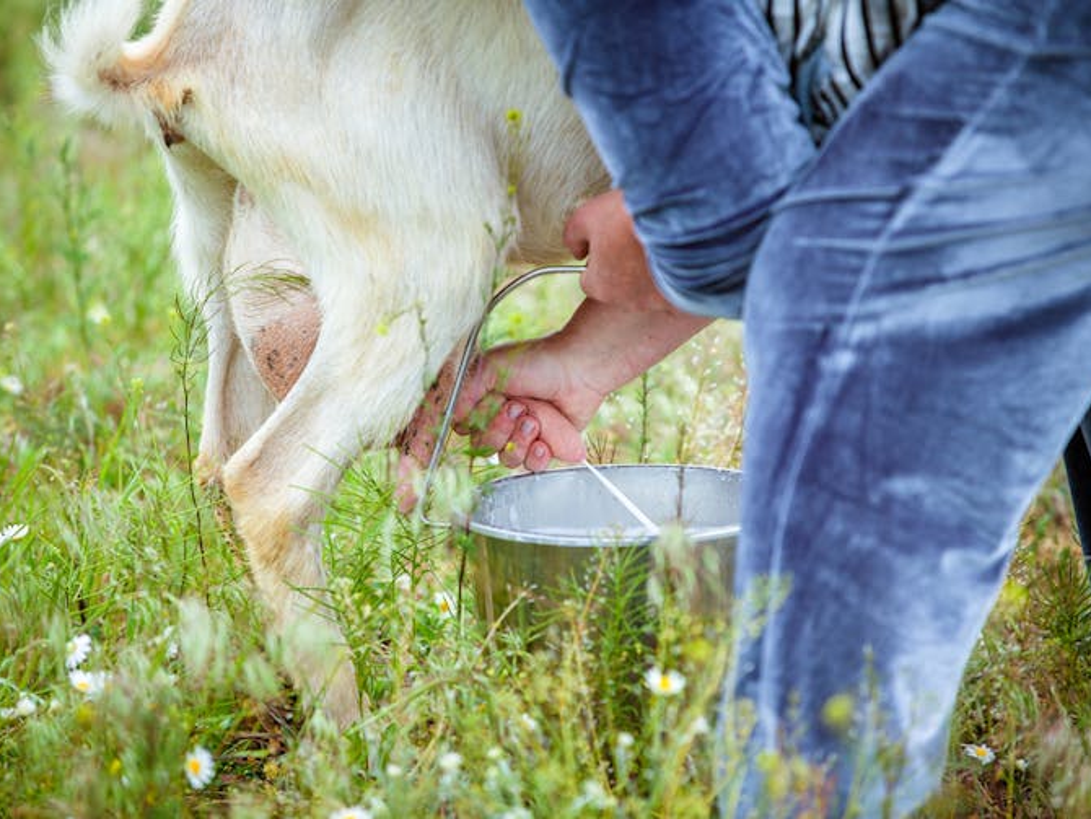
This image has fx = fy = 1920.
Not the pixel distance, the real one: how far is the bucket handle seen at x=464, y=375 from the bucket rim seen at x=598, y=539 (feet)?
1.1 feet
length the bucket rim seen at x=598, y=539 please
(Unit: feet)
0.8 feet
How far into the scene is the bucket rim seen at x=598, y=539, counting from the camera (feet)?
5.4 feet
